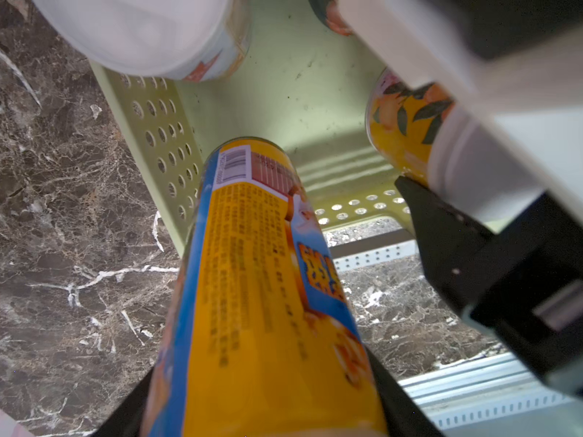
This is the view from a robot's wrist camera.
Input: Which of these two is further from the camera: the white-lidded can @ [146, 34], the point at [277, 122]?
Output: point at [277, 122]
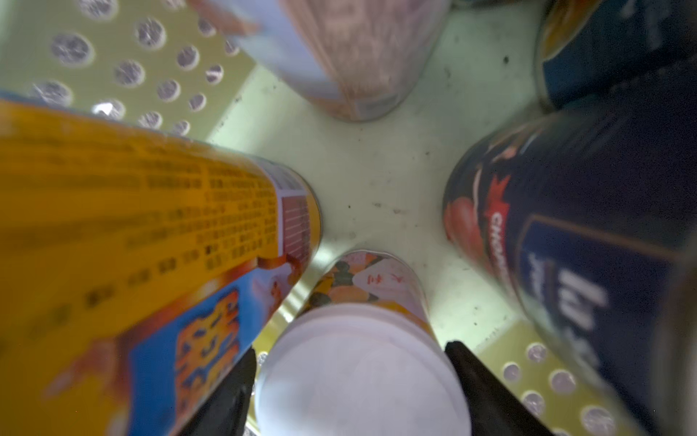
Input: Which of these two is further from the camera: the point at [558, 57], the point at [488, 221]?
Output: point at [558, 57]
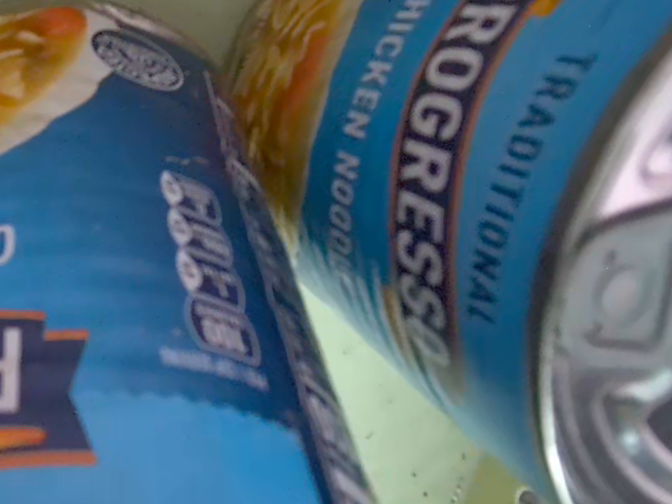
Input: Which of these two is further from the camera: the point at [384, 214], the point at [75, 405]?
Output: point at [384, 214]
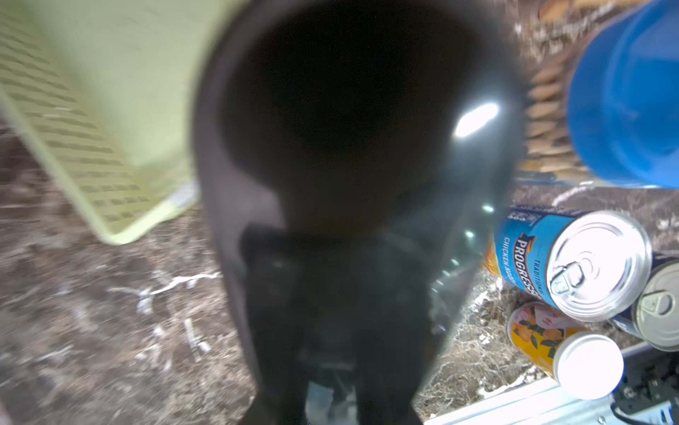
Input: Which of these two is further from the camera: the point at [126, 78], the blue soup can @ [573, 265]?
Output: point at [126, 78]
